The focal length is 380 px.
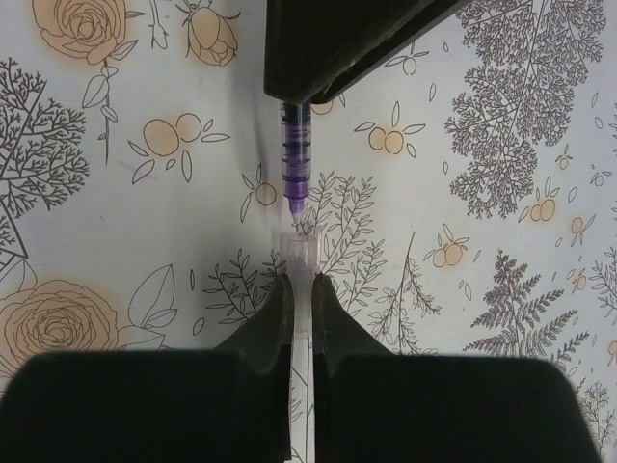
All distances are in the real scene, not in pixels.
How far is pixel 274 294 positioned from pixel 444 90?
0.12 metres

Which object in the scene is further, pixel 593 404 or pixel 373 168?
pixel 593 404

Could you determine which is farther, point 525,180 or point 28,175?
point 525,180

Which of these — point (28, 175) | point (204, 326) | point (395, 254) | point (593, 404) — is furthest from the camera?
point (593, 404)

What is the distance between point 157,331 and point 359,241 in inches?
3.44

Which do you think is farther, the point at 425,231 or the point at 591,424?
the point at 591,424

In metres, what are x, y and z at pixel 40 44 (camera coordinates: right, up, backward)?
(-0.083, 0.059, -0.116)

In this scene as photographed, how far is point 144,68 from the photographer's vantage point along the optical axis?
12.6 cm

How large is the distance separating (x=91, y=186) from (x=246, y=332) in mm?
80

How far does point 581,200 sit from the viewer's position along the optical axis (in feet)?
0.65

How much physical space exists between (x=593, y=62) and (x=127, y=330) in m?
0.24

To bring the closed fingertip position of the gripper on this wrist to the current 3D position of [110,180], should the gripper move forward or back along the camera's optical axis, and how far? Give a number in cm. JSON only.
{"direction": "back", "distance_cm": 2.1}

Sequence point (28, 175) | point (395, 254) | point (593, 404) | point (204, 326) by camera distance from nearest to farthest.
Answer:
1. point (28, 175)
2. point (204, 326)
3. point (395, 254)
4. point (593, 404)

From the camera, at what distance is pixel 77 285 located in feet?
0.43

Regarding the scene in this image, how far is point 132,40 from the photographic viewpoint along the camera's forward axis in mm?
124

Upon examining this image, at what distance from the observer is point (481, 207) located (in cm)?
17.9

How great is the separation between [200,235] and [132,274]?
0.03 meters

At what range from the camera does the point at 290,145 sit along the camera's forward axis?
0.389 ft

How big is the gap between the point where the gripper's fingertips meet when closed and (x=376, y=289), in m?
0.04

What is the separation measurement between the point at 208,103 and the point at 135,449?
125mm

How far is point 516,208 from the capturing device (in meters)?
0.19

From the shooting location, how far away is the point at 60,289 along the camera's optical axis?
12.9cm

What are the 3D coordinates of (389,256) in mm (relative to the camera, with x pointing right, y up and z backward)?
(36, -9, -168)

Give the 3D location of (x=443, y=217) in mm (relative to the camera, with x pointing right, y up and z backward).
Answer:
(62, 8, -173)

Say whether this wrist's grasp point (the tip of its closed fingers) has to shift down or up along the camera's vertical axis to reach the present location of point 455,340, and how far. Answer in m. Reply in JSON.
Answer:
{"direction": "down", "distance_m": 0.033}

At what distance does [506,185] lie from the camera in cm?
18.1

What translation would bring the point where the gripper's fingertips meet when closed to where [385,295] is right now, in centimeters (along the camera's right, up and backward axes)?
(3.6, -0.8, -2.1)
